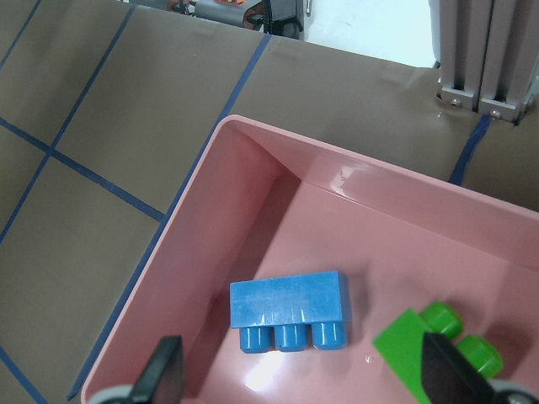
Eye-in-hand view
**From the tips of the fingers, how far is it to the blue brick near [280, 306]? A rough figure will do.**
0.16 m

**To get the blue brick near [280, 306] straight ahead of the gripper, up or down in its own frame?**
down

